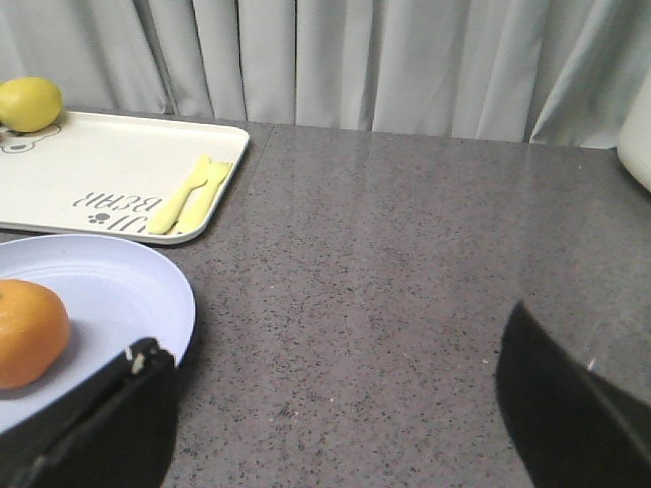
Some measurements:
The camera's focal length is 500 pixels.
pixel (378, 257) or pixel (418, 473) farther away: pixel (378, 257)
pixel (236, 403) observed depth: 33.4 centimetres
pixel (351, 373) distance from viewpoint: 35.9 centimetres
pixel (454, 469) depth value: 30.4 centimetres
